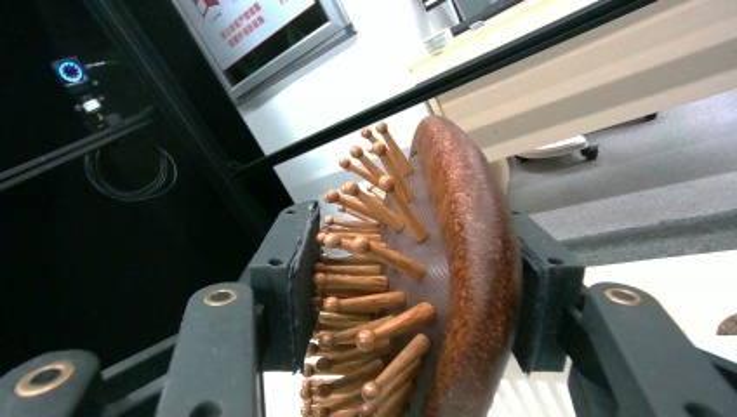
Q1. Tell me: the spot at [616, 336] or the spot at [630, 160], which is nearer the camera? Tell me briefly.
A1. Should be the spot at [616, 336].

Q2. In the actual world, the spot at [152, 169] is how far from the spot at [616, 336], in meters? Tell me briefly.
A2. About 1.49 meters, straight-line.

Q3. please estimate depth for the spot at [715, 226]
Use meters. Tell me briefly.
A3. Estimated at 1.03 meters.

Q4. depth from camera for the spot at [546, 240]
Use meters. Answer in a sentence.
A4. I'd say 0.09 meters.

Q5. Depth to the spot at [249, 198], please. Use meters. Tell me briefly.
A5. Approximately 1.42 meters.

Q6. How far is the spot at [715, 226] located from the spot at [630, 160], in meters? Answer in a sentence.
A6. The distance is about 0.50 meters.

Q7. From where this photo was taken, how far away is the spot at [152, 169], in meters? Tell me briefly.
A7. 1.32 meters from the camera.

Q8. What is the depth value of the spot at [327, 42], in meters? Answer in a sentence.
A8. Its depth is about 1.26 meters.

